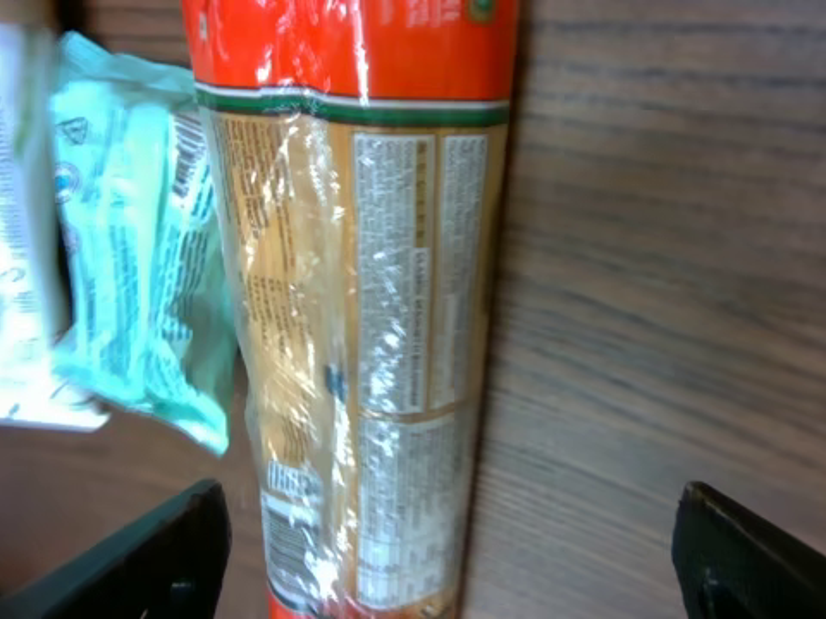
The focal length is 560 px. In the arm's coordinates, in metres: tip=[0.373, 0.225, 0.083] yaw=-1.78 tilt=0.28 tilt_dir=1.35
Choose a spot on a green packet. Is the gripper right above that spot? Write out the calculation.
Green packet: pixel (147, 349)
Spot straight below the gripper: (531, 305)
Error right in the image ≈ -0.123 m
Error up in the image ≈ -0.019 m
Image right, in the arm's axes = (cos(yaw), sin(yaw)) = (cos(-1.78), sin(-1.78)) = (-0.208, -0.978)
Image up, in the arm's axes = (-sin(yaw), cos(yaw)) = (0.978, -0.208)
Move = error right · image right + error up · image up = -0.123 · (-0.208, -0.978) + (-0.019) · (0.978, -0.208) = (0.007, 0.124) m
Target = tip + move = (0.373, 0.225) + (0.007, 0.124) = (0.380, 0.349) m
Length of the move = √(0.007² + 0.124²) = 0.124 m
Lined up (within 0.02 m)? 0.124 ≥ 0.02, so no
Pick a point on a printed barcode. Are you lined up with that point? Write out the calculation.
Printed barcode: pixel (188, 128)
Spot straight below the gripper: (531, 305)
Error right in the image ≈ -0.096 m
Error up in the image ≈ 0.052 m
Image right, in the arm's axes = (cos(yaw), sin(yaw)) = (cos(-1.78), sin(-1.78)) = (-0.208, -0.978)
Image up, in the arm's axes = (-sin(yaw), cos(yaw)) = (0.978, -0.208)
Move = error right · image right + error up · image up = -0.096 · (-0.208, -0.978) + 0.052 · (0.978, -0.208) = (0.071, 0.083) m
Target = tip + move = (0.373, 0.225) + (0.071, 0.083) = (0.444, 0.308) m
Length of the move = √(0.071² + 0.083²) = 0.109 m
Lined up (within 0.02 m)? 0.109 ≥ 0.02, so no
